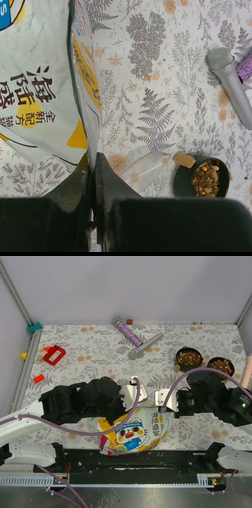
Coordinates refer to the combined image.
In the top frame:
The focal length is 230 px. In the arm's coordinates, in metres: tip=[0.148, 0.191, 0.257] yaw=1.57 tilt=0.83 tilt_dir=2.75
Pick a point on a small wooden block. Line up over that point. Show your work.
Small wooden block: pixel (183, 160)
Going straight down, the gripper lands at: (38, 123)
Error right in the image ≈ 0.291 m
Error up in the image ≈ -0.089 m
Image right, in the arm's axes = (cos(yaw), sin(yaw)) = (cos(1.57), sin(1.57)) = (0.001, 1.000)
Image up, in the arm's axes = (-sin(yaw), cos(yaw)) = (-1.000, 0.001)
Move = error right × image right + error up × image up = 0.291 × (0.001, 1.000) + (-0.089) × (-1.000, 0.001) = (0.089, 0.291) m
Goal = tip + move = (0.148, 0.191) + (0.089, 0.291) = (0.237, 0.482) m
Length of the move = √(0.089² + 0.291²) = 0.304 m
Lined up before the move (within 0.02 m)? 0.304 ≥ 0.02, so no
